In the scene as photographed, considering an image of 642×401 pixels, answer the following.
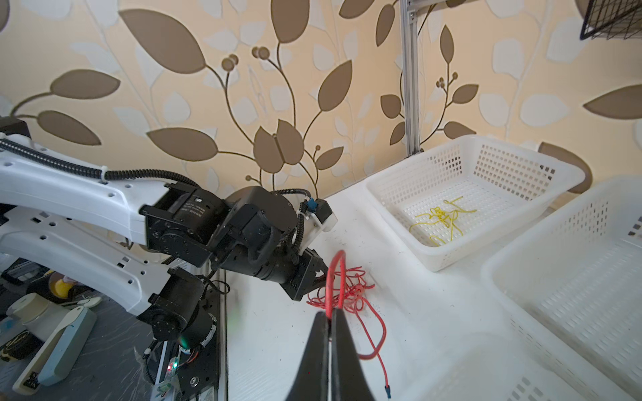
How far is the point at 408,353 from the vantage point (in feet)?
1.144

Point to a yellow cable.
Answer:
[443, 216]

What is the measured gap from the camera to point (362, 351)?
1.201ft

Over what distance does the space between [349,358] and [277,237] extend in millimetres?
216

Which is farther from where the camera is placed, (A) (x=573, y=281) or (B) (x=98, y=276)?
(A) (x=573, y=281)

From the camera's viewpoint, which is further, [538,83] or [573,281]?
[538,83]

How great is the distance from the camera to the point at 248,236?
0.272 metres

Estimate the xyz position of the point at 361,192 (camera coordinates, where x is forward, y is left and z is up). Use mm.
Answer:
(703, -101, 5)

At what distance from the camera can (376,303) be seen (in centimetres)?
42.2

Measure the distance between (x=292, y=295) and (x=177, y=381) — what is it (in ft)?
0.862

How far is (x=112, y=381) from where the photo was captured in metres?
0.421

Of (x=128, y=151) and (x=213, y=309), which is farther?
(x=128, y=151)

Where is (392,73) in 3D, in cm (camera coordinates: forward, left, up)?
(71.8, -20.3, 36.4)

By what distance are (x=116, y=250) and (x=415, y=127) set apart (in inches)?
33.17

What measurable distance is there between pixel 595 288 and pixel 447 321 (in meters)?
0.227

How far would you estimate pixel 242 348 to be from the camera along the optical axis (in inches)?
16.52

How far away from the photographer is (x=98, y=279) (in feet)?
1.023

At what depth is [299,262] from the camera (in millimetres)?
348
